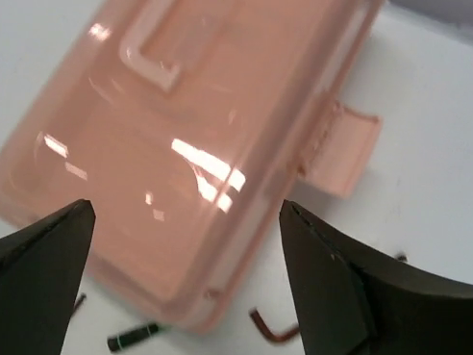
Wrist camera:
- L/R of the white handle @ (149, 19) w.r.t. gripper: left
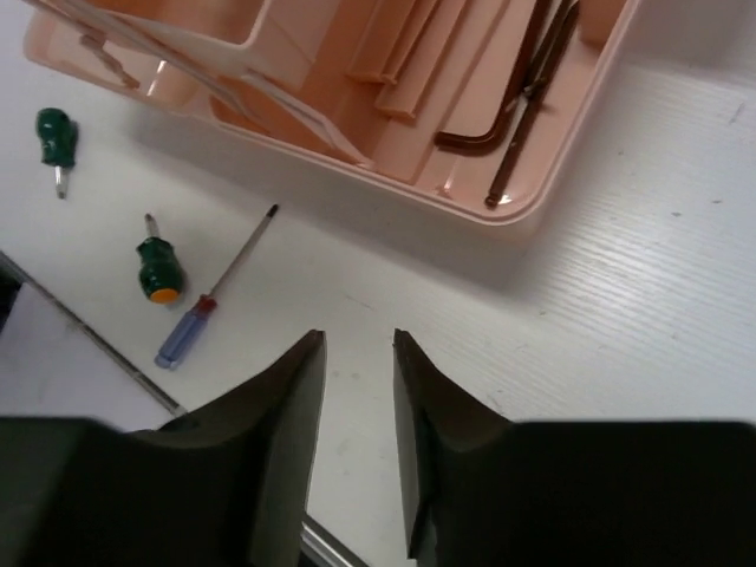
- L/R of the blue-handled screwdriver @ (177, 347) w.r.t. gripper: left
